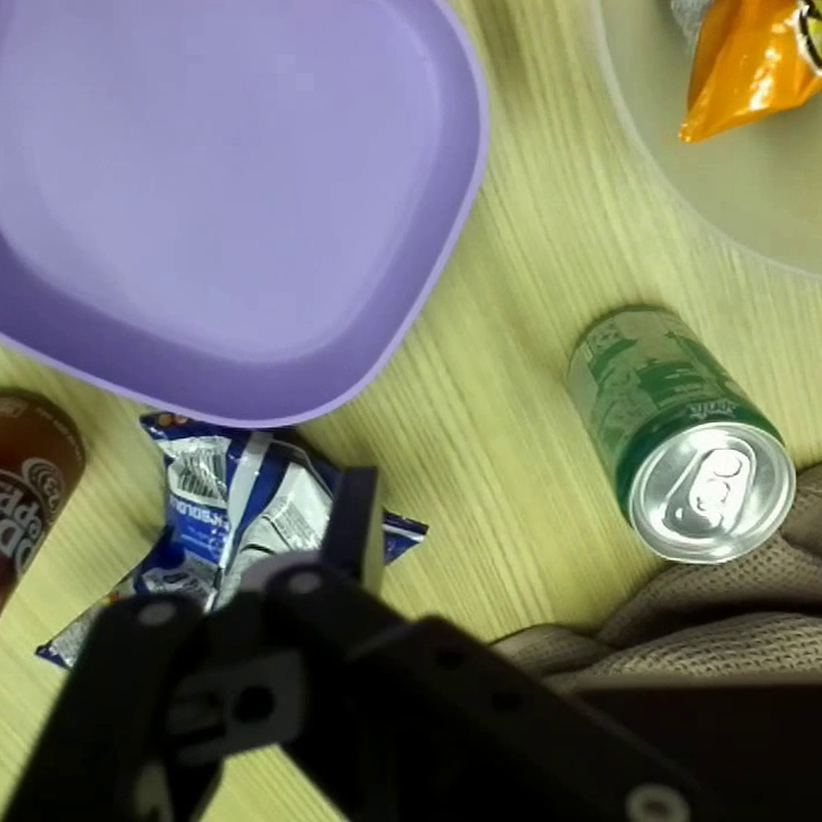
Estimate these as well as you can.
Tell me how far it is between the can seen at (653, 399) and the cloth seen at (740, 633). (in centimetres) -> 14.7
The can less wide than 7 centimeters? -> Yep.
Which object, the can or the cloth, has more distance to the camera? -> cloth
